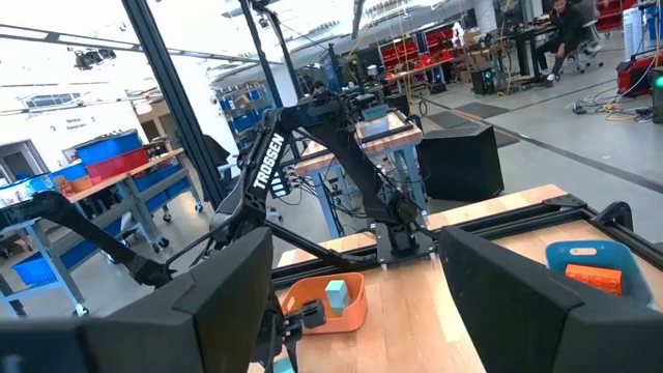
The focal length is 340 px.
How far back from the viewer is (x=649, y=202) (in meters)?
1.951

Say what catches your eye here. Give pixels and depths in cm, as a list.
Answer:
- teal block (336, 295): 60.7 cm

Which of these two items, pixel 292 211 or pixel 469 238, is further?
pixel 292 211

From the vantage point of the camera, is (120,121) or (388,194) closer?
(388,194)

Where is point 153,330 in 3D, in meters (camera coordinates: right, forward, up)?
(-0.024, 0.046, -0.020)

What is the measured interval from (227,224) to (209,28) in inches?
191.49

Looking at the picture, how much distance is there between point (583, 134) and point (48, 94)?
20.378 feet

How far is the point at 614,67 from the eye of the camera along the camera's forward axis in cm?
484.3

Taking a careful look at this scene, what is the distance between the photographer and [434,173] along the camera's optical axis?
8.849 feet

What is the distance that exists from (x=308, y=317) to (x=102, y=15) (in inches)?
165.85

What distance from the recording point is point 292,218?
11.063 ft

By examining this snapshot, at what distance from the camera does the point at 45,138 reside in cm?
428.5

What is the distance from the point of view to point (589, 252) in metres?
0.518

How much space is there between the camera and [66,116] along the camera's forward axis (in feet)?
14.490

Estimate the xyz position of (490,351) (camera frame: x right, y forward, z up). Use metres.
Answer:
(0.039, 0.081, -0.041)

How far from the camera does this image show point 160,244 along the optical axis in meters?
3.665

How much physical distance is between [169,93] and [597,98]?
4.827 meters

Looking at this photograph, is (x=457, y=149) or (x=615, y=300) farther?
(x=457, y=149)
